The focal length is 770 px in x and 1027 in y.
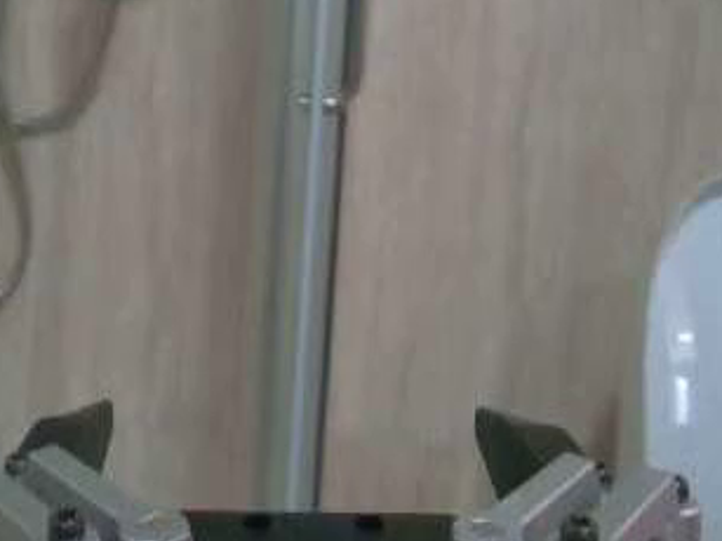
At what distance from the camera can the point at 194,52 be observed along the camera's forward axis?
1125mm

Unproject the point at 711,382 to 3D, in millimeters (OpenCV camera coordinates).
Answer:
(456, 106, 1093)

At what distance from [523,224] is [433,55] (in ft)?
0.831

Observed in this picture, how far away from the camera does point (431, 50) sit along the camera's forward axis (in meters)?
1.218

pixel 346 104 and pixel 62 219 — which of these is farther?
pixel 62 219

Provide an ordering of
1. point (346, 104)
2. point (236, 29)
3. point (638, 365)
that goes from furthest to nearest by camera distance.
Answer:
point (236, 29)
point (638, 365)
point (346, 104)

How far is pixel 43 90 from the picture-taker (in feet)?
3.525

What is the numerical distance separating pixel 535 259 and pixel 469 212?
126mm

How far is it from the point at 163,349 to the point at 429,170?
0.465 m

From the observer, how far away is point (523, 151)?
50.12 inches

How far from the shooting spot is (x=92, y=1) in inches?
42.46

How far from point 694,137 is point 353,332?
62.0 cm

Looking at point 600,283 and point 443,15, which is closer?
point 443,15

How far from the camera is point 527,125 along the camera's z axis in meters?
1.271

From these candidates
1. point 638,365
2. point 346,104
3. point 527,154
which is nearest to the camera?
point 346,104

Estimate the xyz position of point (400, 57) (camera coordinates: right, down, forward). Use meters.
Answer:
(0.063, -0.252, 1.207)

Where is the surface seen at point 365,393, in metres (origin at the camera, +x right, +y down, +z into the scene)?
(0.006, 0.144, 1.251)

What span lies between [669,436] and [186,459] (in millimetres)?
672

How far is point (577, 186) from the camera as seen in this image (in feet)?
4.272

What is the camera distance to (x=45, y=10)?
3.488 ft

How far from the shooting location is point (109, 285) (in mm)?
1130

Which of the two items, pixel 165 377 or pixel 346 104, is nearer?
pixel 346 104

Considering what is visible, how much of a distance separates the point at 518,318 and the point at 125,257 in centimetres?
63.2
